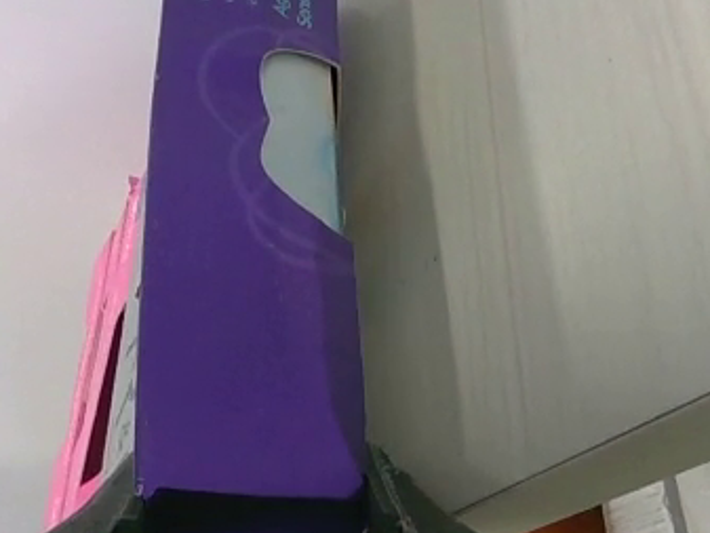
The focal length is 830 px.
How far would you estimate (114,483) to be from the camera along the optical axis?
116mm

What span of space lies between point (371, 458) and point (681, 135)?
6.4 cm

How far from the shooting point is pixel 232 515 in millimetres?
114

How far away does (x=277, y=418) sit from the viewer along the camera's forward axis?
120 mm

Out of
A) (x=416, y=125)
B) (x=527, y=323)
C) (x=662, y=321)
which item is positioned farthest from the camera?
(x=416, y=125)

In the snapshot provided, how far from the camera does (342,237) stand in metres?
0.143

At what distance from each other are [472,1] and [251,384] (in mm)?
104

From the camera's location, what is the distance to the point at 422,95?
19.3 centimetres

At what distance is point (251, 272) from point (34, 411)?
0.462m

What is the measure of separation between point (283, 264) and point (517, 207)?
4.2 centimetres

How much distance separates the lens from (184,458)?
0.371ft

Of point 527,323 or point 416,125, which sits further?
point 416,125

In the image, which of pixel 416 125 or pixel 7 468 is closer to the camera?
pixel 416 125

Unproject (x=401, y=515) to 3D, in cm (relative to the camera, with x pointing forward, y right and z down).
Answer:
(10.5, 0.6, 3.2)

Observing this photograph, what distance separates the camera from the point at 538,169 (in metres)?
0.143

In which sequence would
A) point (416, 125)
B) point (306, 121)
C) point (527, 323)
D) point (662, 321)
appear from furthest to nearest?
1. point (416, 125)
2. point (306, 121)
3. point (527, 323)
4. point (662, 321)

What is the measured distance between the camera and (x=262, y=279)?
0.133 m

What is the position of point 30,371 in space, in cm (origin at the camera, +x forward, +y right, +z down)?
(49.6, -20.3, 6.5)

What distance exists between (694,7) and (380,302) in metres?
0.085

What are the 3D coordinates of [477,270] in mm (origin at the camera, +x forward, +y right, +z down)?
(152, 22, 1)

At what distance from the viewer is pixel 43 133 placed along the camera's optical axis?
1.149 ft

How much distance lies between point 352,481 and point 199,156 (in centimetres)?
6.3
